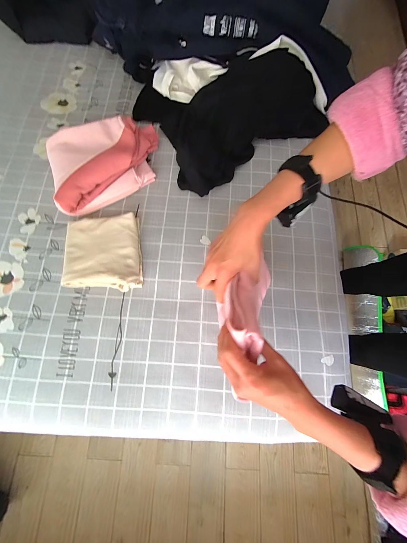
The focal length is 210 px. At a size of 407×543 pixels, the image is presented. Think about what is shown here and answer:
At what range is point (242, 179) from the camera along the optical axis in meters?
0.609

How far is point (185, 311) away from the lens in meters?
0.510

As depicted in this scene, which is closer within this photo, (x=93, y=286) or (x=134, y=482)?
(x=93, y=286)

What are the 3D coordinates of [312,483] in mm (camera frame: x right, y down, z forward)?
(466, 903, 904)

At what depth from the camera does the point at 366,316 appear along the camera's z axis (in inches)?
39.43

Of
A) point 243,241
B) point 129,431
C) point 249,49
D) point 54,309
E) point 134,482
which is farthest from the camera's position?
point 134,482

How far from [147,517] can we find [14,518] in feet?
1.732

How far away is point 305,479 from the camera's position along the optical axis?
2.984 ft

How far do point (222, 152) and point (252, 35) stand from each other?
297 millimetres

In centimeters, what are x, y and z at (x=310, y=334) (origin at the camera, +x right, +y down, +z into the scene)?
(25.6, 15.1, 50.7)

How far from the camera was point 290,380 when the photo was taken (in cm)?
26.1

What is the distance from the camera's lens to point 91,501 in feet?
2.774

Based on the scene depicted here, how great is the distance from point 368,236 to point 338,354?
1.056m

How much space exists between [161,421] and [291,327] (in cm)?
35.6

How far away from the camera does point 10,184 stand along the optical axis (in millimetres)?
582

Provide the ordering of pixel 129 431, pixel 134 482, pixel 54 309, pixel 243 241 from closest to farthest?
pixel 243 241
pixel 129 431
pixel 54 309
pixel 134 482

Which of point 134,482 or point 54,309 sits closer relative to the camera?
point 54,309

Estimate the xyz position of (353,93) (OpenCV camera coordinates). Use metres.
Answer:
(0.193, -0.230, 0.274)

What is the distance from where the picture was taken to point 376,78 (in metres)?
0.260

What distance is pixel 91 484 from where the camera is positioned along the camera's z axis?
861 millimetres

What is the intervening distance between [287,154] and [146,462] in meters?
1.319

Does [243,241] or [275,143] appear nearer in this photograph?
[243,241]

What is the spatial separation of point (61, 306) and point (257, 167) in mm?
637
